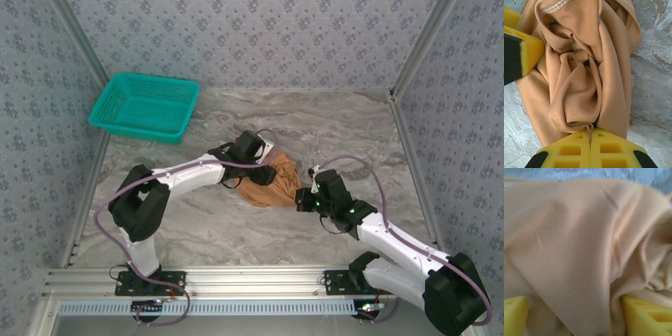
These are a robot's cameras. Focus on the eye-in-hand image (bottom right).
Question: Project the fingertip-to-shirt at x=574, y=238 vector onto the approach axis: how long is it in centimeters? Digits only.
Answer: 1.0

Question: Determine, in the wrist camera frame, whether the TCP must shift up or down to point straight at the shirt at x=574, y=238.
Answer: up

